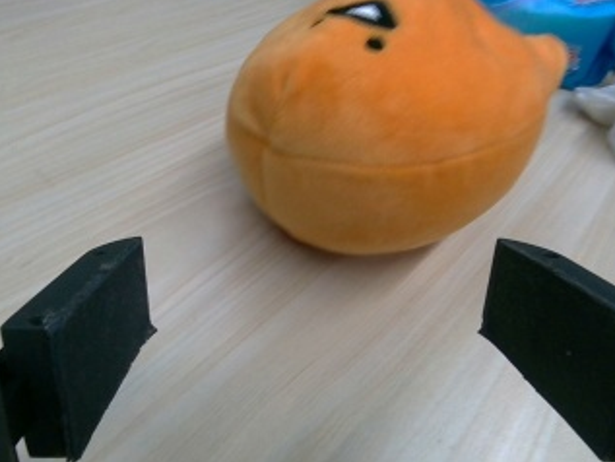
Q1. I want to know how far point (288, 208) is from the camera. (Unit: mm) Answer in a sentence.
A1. Point (288, 208) has a depth from the camera of 159 mm.

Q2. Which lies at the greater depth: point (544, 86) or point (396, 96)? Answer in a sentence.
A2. Of point (544, 86) and point (396, 96), the one farther from the camera is point (544, 86).

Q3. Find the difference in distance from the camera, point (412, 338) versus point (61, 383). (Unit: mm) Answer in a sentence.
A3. Compared with point (61, 383), point (412, 338) is farther from the lens by 119 mm.

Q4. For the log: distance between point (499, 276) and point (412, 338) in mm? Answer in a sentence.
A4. The distance from point (499, 276) to point (412, 338) is 95 mm.

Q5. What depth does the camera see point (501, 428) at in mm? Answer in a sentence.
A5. From the lens, point (501, 428) is about 161 mm away.

